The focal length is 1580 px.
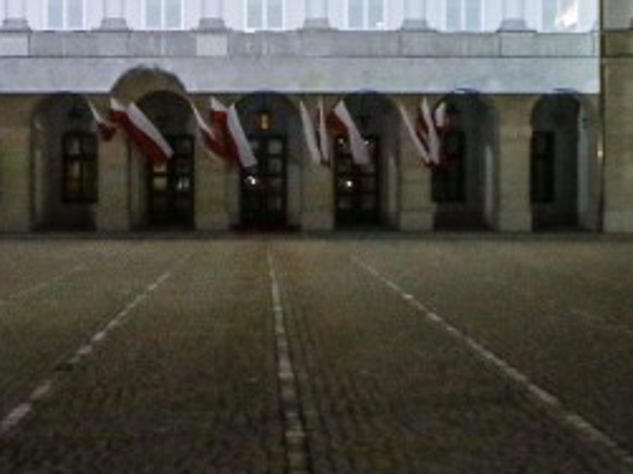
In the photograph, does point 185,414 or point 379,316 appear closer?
point 185,414

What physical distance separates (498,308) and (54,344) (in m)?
7.03

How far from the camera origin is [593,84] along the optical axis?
46904 millimetres

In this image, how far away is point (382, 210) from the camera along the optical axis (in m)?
51.8

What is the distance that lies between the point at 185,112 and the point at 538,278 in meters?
24.5

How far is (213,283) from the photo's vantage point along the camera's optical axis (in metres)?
27.0

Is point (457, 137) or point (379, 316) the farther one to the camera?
point (457, 137)

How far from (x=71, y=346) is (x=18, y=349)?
1.91ft

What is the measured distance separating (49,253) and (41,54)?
35.2 feet

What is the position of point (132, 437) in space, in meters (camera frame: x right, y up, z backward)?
(-1.31, -1.42, -11.29)

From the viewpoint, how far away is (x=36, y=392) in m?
13.6

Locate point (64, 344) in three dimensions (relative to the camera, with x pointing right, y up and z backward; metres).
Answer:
(-2.77, -1.18, -17.39)

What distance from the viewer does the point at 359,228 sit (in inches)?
1979

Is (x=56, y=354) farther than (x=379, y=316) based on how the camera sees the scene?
No

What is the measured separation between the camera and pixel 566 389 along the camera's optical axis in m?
13.9

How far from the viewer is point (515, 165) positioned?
155 feet

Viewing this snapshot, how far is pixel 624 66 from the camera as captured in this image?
46.7 metres

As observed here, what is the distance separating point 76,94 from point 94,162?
476 cm

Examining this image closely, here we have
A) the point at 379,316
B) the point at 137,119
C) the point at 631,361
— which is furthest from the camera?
the point at 137,119

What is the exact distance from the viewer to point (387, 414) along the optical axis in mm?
12378

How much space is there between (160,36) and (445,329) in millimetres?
28595

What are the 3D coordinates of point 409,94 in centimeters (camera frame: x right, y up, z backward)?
(277, 422, -4681)

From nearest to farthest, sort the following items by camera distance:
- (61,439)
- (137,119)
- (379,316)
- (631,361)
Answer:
1. (61,439)
2. (631,361)
3. (379,316)
4. (137,119)
